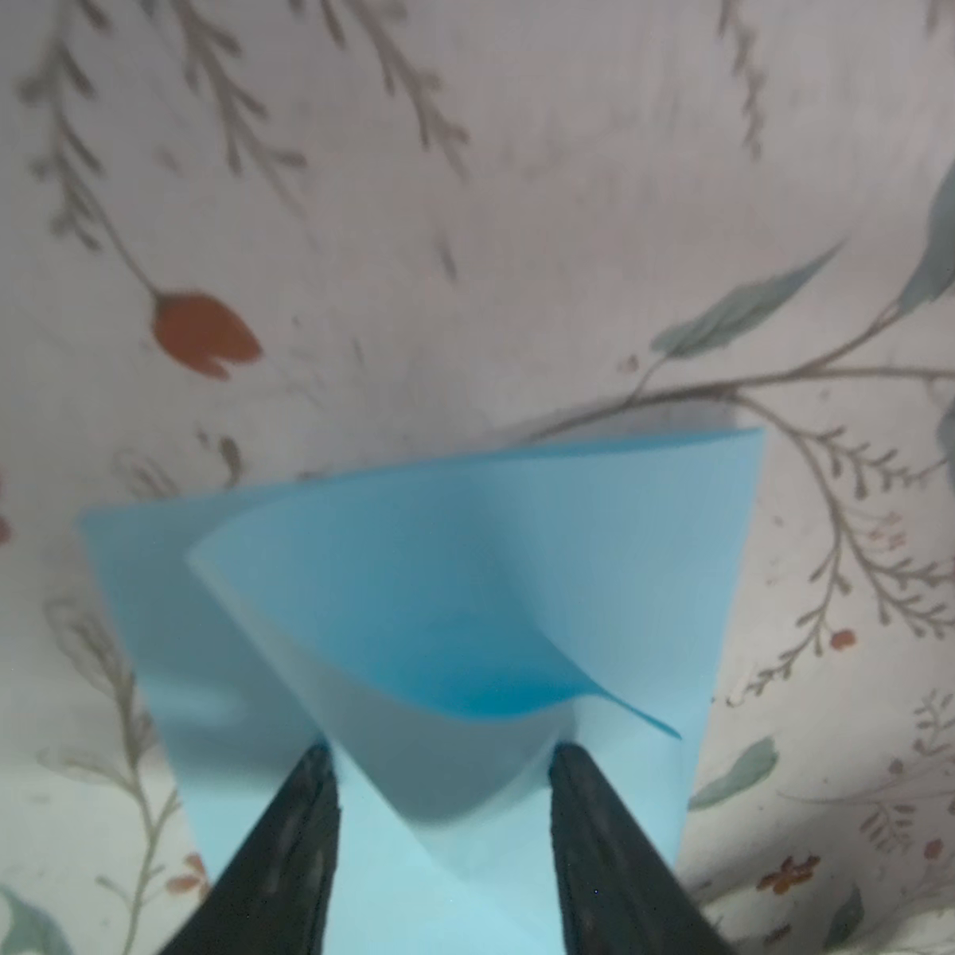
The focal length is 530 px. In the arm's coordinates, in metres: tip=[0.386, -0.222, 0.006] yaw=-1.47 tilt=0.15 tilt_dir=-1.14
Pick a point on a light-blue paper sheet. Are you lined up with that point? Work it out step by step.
Light-blue paper sheet: at (450, 614)
Where the gripper would land: (442, 760)
Offset right in the picture ~ 0.001 m
Offset up in the picture ~ 0.031 m
Picture right, in the arm's axes = (cos(yaw), sin(yaw)) = (cos(-1.47), sin(-1.47)) = (0.101, -0.995)
Picture up, in the arm's axes = (-sin(yaw), cos(yaw)) = (0.995, 0.101)
Move = offset right * picture right + offset up * picture up = 0.001 * (0.101, -0.995) + 0.031 * (0.995, 0.101) = (0.031, 0.002) m
Target = tip + move = (0.386, -0.222) + (0.031, 0.002) = (0.417, -0.220) m
Length of the move = sqrt(0.031**2 + 0.002**2) = 0.031 m
Lined up (within 0.02 m)? 0.031 >= 0.02, so no
